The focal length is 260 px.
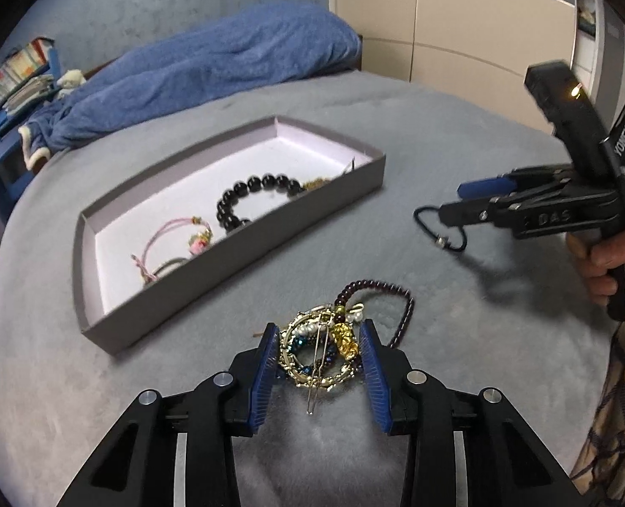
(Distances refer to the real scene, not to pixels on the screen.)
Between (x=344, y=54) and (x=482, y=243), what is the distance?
0.986 meters

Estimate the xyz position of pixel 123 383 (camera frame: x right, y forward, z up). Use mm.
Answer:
(-127, 122, -84)

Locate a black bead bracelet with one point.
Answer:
(253,198)

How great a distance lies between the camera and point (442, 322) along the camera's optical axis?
5.84 inches

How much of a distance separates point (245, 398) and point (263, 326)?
85 millimetres

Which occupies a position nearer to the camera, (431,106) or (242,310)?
(242,310)

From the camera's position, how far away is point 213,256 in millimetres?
157

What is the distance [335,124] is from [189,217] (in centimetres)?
29.7

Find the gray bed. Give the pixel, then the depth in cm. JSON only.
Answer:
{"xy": [468, 332], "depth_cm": 14.1}

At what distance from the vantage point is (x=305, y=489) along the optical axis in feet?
0.284

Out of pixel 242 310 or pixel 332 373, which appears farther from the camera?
pixel 242 310

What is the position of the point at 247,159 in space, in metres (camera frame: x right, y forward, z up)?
(-0.082, 0.309, 0.120)

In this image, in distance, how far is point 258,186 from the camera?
0.826 feet

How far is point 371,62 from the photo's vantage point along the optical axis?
141.5 cm

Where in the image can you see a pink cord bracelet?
(169, 244)

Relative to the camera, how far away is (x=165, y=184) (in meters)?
0.275

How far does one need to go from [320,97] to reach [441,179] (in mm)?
445

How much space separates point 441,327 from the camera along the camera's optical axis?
0.478 ft

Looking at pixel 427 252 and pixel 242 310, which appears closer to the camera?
pixel 242 310

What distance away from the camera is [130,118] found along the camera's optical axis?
64.1 cm
